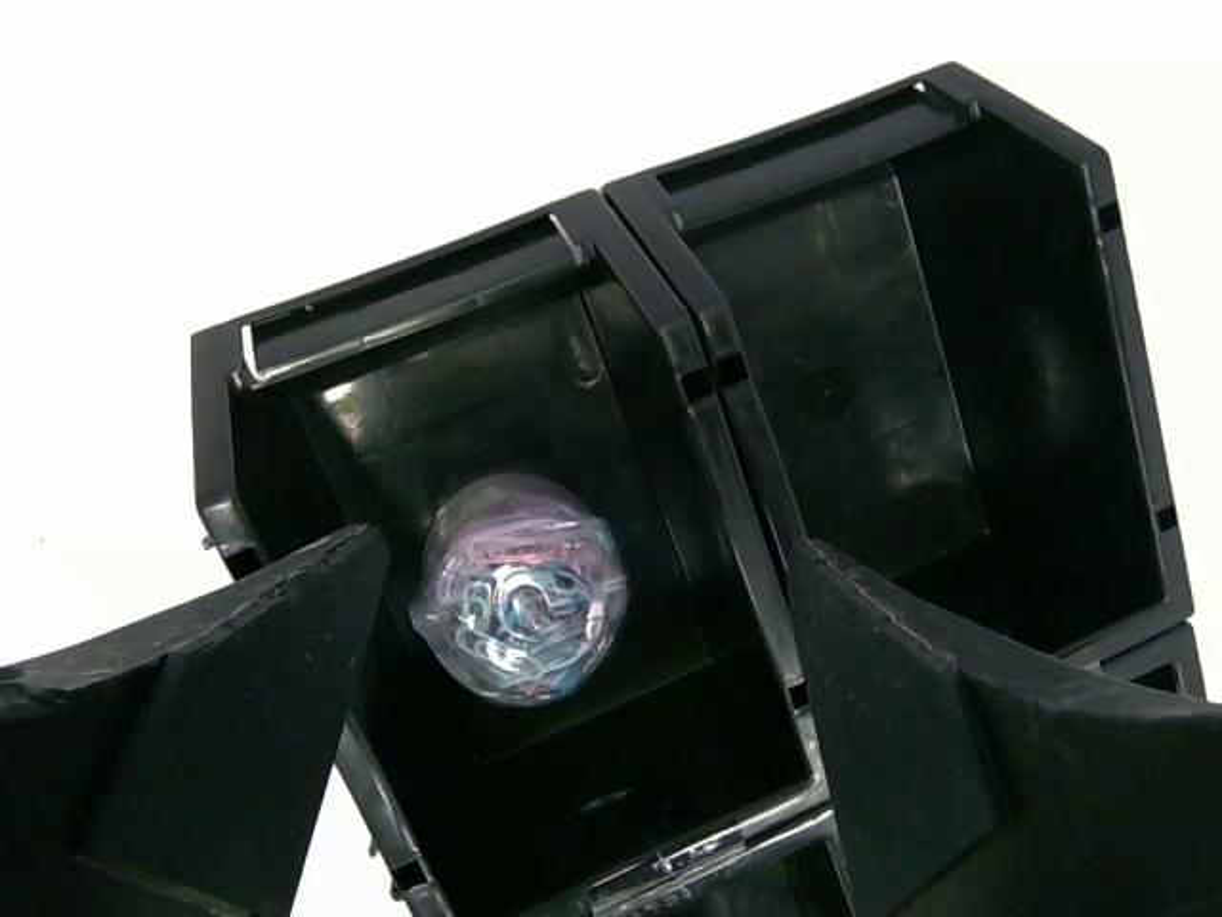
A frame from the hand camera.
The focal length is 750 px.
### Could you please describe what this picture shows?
Two black gripper fingers reach over a group of black plastic bins, one of which holds a round, shiny, clear-looking object with pink and blue colours, while the bin to its right looks empty.

### What's the object at 522,587's width?
61 millimetres

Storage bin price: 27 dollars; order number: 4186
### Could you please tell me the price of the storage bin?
27 dollars

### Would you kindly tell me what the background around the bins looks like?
The background is a plain, bright white surface.

### What's the distance to the object at 522,587 from the camera position?
211 millimetres

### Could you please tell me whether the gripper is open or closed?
The gripper is open.

